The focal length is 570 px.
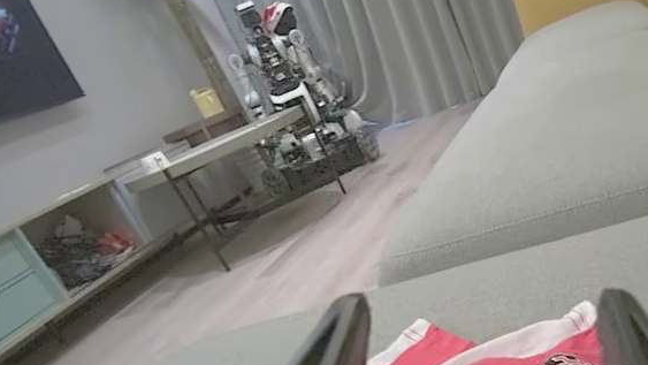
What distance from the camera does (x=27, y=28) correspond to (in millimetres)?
2922

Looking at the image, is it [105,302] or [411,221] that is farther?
[105,302]

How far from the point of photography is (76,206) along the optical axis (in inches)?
105.60

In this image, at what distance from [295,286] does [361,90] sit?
6.997ft

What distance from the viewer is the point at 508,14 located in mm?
3161

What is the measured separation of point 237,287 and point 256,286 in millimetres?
94

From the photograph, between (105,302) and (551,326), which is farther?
(105,302)

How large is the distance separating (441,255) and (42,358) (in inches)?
79.05

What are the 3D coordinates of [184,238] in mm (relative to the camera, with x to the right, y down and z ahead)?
(-634, 273, 2941)

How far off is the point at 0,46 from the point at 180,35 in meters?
1.06

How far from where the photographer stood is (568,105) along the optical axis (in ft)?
3.00

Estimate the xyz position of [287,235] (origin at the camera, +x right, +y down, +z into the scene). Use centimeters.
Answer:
(-13.1, 20.9, 232.8)

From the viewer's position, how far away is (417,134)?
3075mm

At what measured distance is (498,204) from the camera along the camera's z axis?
689 millimetres

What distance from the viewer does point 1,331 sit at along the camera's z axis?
2115mm

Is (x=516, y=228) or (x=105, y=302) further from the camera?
(x=105, y=302)

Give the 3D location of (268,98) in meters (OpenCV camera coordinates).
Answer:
(-0.238, -0.393, 2.842)

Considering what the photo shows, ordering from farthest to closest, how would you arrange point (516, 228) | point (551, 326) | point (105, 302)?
1. point (105, 302)
2. point (516, 228)
3. point (551, 326)

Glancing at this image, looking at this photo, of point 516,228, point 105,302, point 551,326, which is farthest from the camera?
point 105,302

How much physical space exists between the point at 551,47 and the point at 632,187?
1.24 metres

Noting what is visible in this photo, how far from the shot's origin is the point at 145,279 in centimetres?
269.8

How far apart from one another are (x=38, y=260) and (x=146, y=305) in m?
0.39

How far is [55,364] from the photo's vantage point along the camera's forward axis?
6.964ft
